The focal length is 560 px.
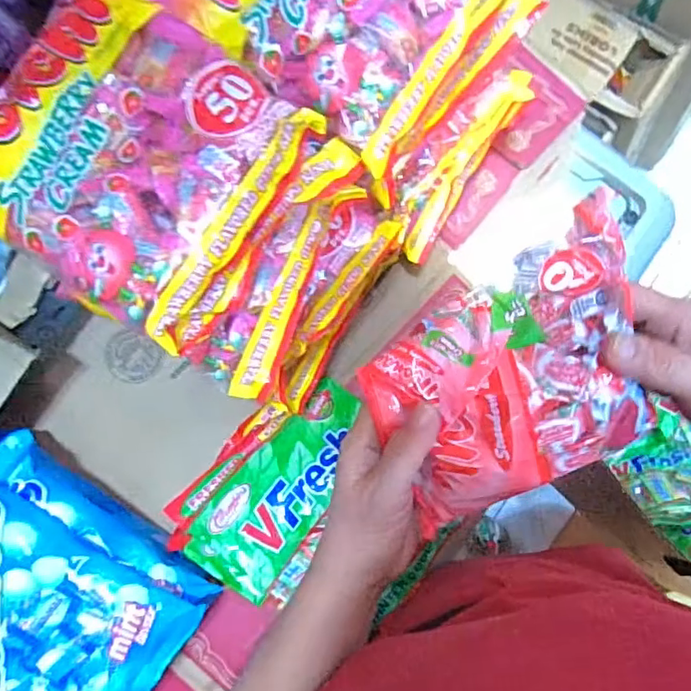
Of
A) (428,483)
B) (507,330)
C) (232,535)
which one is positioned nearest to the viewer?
(507,330)

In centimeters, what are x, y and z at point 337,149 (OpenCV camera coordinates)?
(-0.2, -11.5, 35.9)

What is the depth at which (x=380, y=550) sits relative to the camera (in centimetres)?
30.3

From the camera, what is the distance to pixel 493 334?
0.950ft

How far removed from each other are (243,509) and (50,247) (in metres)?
0.224

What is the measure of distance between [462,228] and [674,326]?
25.5cm

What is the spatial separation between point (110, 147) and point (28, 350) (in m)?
0.184

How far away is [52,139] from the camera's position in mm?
327

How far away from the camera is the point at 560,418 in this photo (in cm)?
27.8

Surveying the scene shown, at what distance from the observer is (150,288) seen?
30.8cm

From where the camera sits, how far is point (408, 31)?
341mm

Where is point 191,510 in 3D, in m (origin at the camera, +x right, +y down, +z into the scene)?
(-0.118, 0.132, 0.445)

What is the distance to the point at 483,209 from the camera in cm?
50.5

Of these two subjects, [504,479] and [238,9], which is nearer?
[504,479]

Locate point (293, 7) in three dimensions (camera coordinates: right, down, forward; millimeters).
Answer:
(-26, -183, 343)

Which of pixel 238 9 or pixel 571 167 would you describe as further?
pixel 571 167

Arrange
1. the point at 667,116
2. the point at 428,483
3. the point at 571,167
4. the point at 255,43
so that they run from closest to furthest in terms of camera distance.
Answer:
the point at 428,483 < the point at 255,43 < the point at 571,167 < the point at 667,116

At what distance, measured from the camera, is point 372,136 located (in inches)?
13.38

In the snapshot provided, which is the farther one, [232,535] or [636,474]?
[636,474]

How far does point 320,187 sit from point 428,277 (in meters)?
0.189

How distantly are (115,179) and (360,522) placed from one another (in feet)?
0.713

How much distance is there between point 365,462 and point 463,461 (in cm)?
5.4

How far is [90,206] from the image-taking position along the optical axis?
1.034 feet
